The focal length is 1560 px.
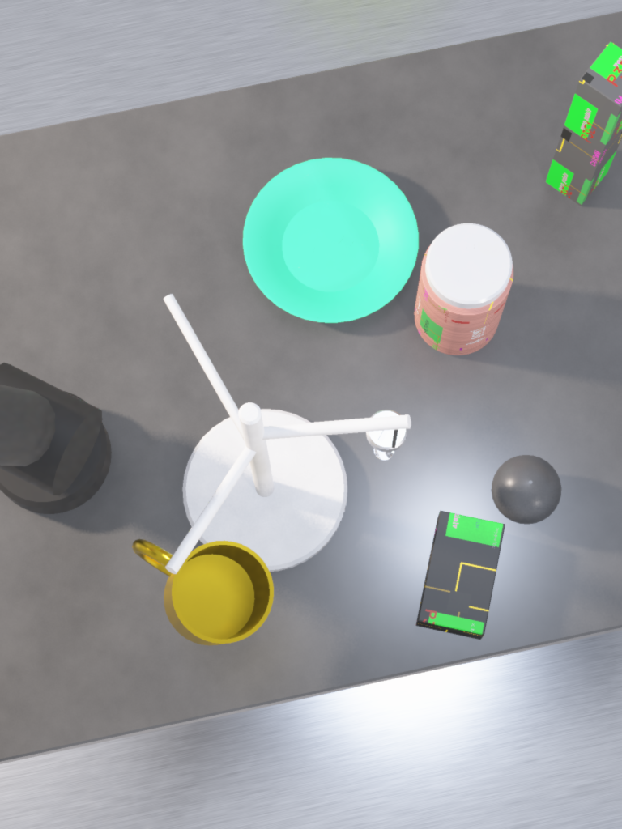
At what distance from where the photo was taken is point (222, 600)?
3.957 ft

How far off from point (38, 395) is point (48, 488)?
73 mm

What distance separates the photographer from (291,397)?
1.328 m

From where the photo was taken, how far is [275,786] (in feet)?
6.425

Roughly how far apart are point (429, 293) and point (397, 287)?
105mm

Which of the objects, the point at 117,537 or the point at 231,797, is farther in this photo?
the point at 231,797

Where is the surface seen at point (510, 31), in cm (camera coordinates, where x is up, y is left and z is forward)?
(54.4, -28.4, 221.8)

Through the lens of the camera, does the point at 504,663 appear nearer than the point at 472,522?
No

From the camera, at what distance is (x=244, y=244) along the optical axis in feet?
4.402

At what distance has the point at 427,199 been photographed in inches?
54.01

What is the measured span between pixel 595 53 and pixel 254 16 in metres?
0.923

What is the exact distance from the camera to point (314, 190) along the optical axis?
4.481 ft

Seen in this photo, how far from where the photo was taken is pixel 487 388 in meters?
1.327

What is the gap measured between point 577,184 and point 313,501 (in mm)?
354

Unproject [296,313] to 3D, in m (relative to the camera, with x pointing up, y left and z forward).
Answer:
(0.086, 0.013, 1.325)

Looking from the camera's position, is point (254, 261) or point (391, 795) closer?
point (254, 261)

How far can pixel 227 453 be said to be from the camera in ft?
4.271
